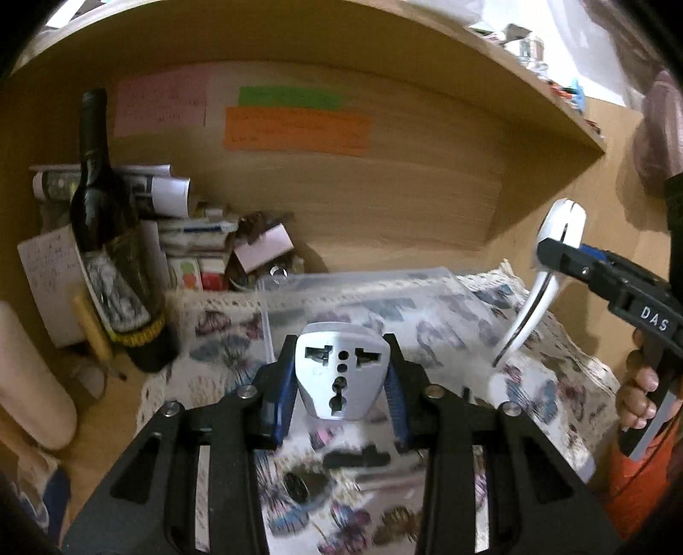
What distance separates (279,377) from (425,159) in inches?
16.41

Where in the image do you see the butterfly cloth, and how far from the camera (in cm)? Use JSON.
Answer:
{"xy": [222, 325], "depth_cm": 29.3}

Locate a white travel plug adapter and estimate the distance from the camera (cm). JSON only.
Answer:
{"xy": [340, 369], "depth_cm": 9.2}

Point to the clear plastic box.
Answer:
(354, 284)

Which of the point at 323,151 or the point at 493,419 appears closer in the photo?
the point at 493,419

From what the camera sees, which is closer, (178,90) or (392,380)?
(392,380)

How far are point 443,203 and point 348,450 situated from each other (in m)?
0.43

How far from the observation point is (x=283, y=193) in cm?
36.6

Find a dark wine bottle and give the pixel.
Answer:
[113,252]

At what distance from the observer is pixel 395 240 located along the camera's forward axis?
46.7 centimetres

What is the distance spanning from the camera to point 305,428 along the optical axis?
0.21m

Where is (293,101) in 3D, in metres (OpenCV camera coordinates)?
(-0.065, -0.235, 0.294)

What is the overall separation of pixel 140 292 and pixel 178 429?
0.20 metres

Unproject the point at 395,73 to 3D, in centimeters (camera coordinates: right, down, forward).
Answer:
(7.0, -26.5, 26.3)

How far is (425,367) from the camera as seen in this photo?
0.29 m

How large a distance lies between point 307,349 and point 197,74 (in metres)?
0.37

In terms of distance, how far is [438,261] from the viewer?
0.52 meters

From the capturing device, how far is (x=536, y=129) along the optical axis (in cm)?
31.9

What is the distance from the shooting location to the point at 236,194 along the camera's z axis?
1.131ft

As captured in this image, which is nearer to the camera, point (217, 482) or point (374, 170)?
point (217, 482)

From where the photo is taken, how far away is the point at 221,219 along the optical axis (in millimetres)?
279
